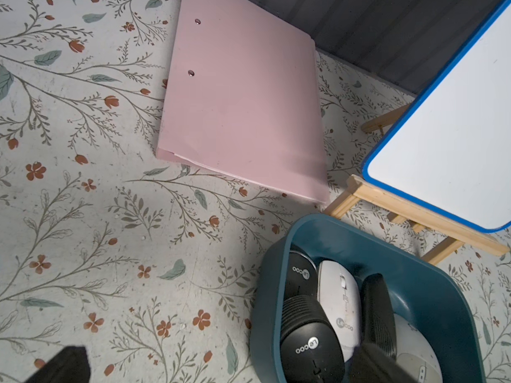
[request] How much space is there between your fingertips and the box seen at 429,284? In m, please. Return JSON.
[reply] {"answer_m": 0.337}
